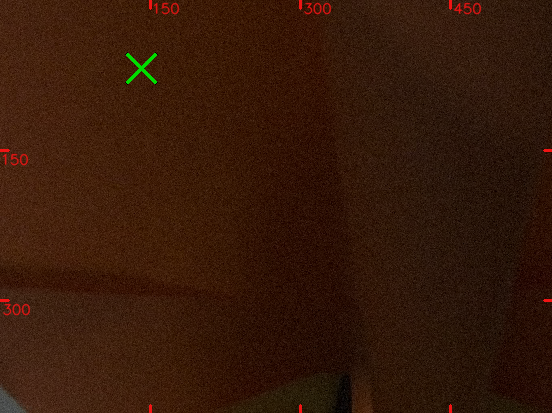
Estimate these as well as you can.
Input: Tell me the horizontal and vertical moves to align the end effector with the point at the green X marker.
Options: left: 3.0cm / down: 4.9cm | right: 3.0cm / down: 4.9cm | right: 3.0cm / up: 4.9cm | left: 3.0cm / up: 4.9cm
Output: left: 3.0cm / up: 4.9cm
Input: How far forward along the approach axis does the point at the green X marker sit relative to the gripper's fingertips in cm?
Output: 0.9cm
